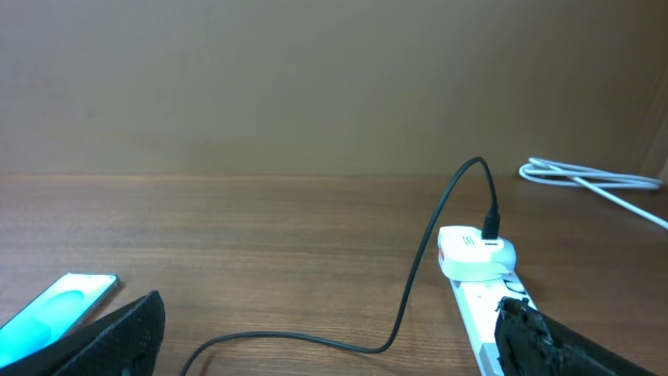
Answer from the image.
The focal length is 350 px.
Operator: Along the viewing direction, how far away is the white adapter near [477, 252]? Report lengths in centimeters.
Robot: 33.3 cm
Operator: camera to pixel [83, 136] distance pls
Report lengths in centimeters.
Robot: 63.3 cm
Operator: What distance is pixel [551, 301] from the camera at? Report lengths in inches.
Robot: 13.8 in
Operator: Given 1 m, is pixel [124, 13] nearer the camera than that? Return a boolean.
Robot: true
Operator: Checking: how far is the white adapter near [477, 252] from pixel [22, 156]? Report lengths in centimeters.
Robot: 81.4 cm
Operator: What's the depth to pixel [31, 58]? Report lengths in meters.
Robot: 0.574 m
